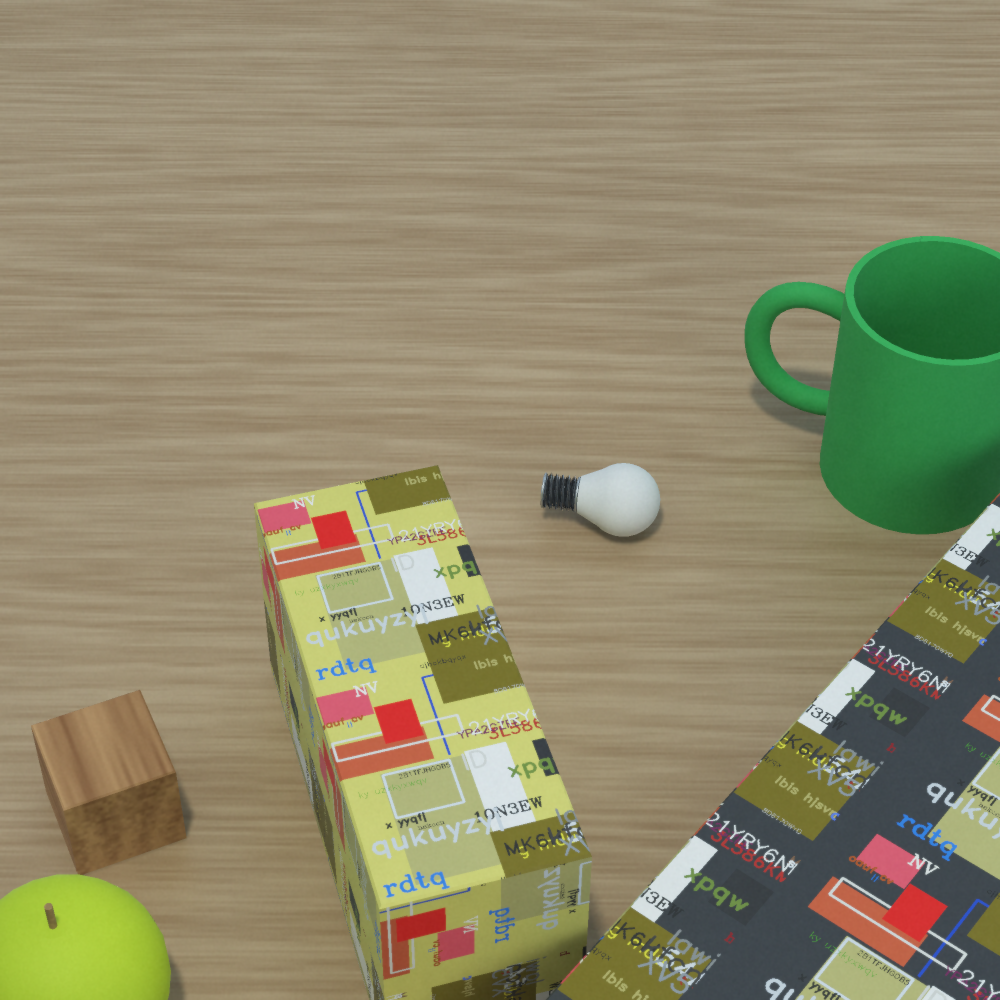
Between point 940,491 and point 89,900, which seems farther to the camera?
point 940,491

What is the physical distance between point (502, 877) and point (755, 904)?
0.09 metres

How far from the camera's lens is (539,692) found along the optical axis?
809 millimetres

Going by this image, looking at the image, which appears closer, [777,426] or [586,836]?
[586,836]

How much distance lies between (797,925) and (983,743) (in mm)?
95

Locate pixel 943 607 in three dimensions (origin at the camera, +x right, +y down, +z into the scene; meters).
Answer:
(0.150, 0.036, 0.769)

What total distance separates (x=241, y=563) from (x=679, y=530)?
166 millimetres

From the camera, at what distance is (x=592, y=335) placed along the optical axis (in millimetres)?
940

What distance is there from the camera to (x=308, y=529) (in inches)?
29.29

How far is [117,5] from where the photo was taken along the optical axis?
1103mm

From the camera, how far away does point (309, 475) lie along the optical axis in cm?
88.3

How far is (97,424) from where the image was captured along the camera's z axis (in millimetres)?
902

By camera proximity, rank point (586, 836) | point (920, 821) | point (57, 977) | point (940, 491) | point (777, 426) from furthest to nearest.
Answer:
point (777, 426) > point (940, 491) > point (586, 836) > point (920, 821) > point (57, 977)

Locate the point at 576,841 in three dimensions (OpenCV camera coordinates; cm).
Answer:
(2.2, 9.9, 65.9)

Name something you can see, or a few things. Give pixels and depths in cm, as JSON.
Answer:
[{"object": "bulb", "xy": [607, 497], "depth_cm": 84.4}, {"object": "box", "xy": [420, 746], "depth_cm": 68.3}]

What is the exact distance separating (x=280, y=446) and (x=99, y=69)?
0.885 feet

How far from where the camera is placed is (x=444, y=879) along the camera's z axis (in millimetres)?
650

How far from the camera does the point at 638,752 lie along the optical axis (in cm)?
79.1
